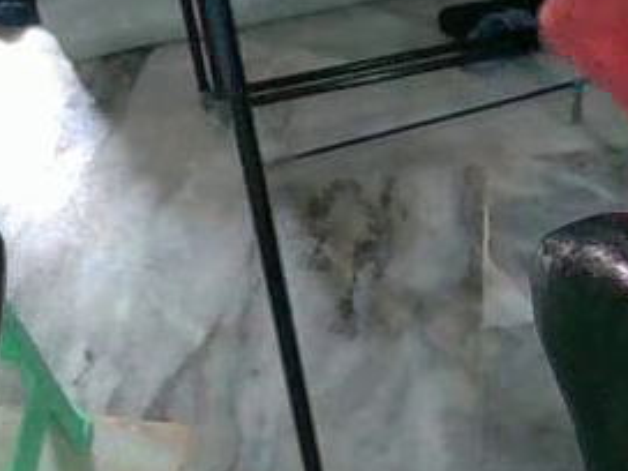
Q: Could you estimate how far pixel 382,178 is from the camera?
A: 123.2 cm
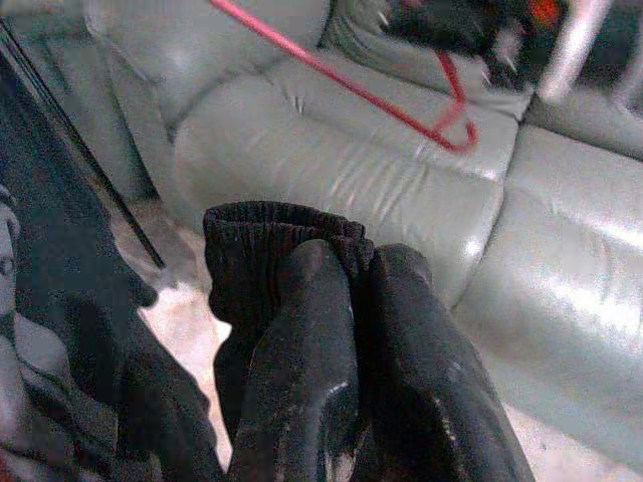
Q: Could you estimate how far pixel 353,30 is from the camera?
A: 90.2 cm
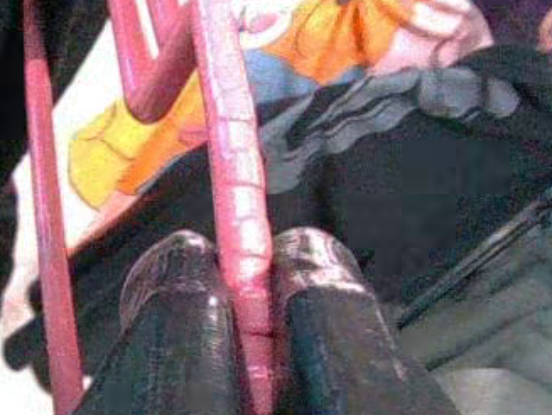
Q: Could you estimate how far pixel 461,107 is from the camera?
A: 56.3 cm
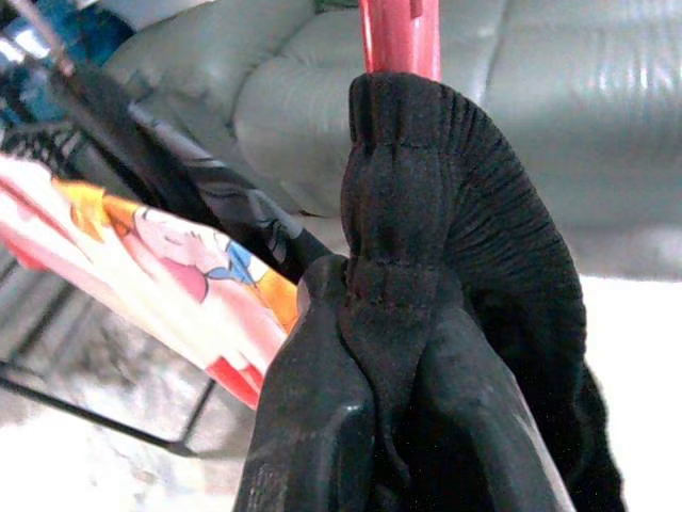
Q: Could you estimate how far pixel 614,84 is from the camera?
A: 61.1 cm
